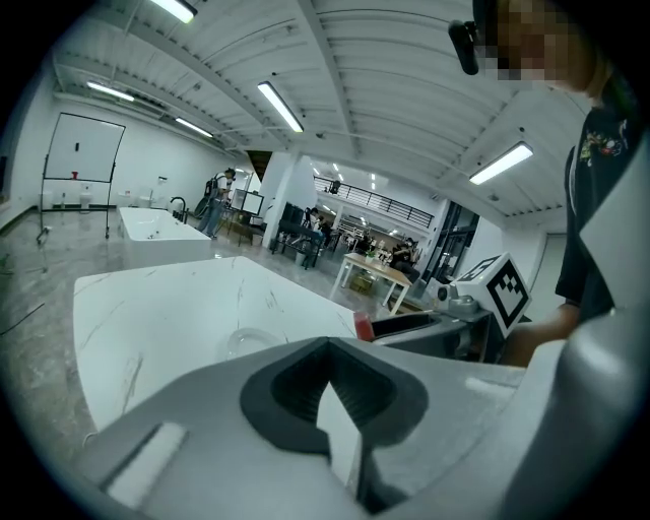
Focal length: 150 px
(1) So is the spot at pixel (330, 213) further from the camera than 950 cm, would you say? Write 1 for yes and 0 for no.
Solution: 0
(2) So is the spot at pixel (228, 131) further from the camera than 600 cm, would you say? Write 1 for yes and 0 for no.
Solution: 0
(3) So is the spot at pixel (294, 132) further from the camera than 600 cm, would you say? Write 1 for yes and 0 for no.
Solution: 0
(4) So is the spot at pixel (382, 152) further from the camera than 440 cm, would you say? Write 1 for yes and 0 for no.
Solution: 0
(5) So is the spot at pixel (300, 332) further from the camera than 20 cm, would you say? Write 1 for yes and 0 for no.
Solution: 1
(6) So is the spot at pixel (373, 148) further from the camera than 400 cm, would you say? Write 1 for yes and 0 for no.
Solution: 0
